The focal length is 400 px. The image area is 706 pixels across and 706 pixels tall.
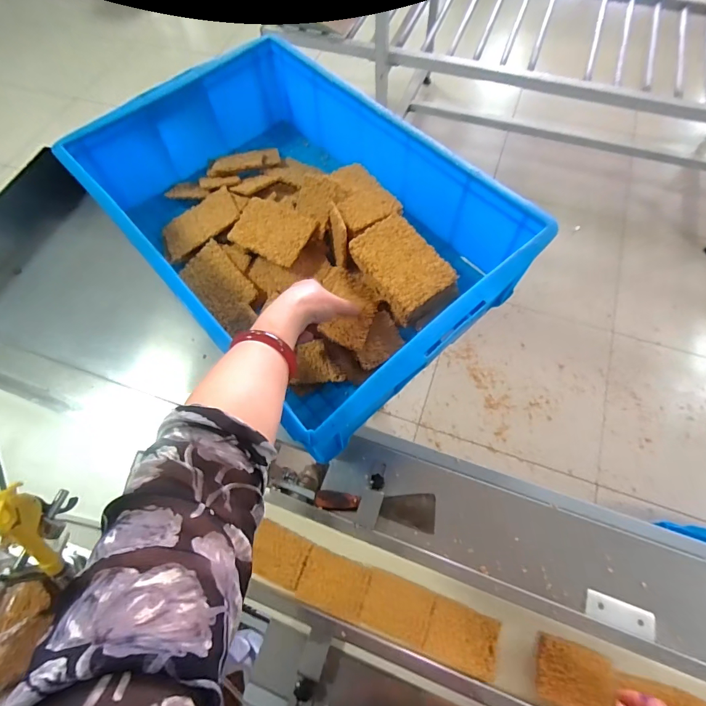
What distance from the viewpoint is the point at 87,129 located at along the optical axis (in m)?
0.629

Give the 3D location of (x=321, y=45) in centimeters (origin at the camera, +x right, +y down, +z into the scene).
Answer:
(-12.0, -116.7, 153.1)

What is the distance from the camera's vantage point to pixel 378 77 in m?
1.486

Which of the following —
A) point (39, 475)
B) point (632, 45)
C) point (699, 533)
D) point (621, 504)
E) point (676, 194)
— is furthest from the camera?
point (676, 194)

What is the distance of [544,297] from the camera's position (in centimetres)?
154.4

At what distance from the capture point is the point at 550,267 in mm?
1543

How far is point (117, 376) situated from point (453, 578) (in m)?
0.660

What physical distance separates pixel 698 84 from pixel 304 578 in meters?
1.963

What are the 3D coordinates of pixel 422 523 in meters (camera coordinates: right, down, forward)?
(0.102, 0.250, 0.591)

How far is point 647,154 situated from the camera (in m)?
1.799

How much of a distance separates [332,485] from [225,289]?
351 millimetres

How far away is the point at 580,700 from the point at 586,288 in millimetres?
1387

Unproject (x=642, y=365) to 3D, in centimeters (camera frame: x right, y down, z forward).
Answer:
(102.4, 4.2, 142.5)

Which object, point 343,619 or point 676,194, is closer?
point 343,619

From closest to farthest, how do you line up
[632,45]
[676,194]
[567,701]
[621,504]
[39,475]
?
[567,701]
[39,475]
[621,504]
[632,45]
[676,194]

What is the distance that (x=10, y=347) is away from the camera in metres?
0.733

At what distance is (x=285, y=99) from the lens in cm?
79.6

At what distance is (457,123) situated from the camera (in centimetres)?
194.9

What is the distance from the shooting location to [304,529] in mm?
585

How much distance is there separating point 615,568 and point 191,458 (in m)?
0.589

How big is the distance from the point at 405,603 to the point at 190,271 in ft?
1.931

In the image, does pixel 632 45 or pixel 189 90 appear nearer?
pixel 189 90

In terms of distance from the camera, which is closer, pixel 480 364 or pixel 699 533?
pixel 699 533
